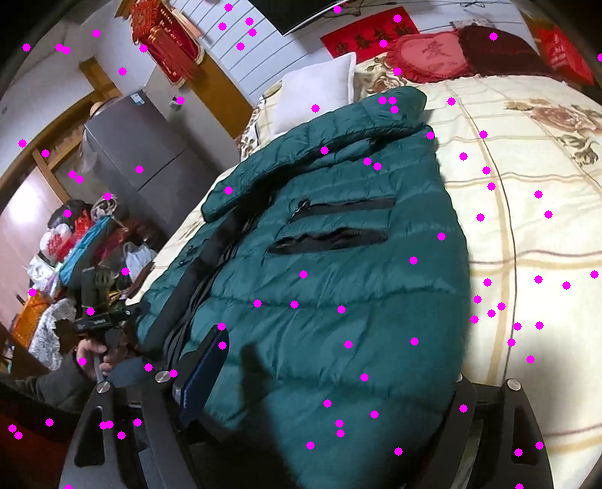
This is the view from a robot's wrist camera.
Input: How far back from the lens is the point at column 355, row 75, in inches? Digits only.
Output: 28.5
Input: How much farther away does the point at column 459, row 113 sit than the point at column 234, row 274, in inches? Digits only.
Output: 2.3
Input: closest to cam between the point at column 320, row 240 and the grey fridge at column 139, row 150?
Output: point at column 320, row 240
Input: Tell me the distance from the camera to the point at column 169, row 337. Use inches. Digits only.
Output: 7.6
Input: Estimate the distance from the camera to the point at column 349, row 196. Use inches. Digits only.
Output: 7.6
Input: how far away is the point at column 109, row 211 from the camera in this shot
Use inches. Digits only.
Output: 39.2
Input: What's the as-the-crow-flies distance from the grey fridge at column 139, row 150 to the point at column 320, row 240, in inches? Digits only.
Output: 64.4
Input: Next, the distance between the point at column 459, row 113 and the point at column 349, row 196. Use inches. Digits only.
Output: 11.5
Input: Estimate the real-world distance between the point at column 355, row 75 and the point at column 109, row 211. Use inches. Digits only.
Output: 58.5
